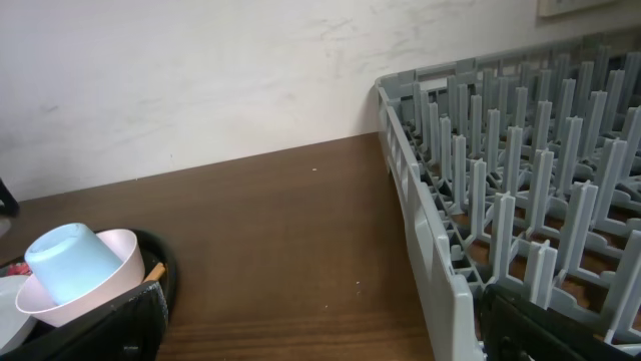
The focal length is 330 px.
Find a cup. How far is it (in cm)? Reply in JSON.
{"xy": [72, 261], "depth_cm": 32.4}
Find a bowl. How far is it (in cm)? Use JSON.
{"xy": [34, 301], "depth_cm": 32.8}
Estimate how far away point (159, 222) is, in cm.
49.6
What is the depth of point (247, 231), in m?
0.427
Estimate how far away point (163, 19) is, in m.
0.529
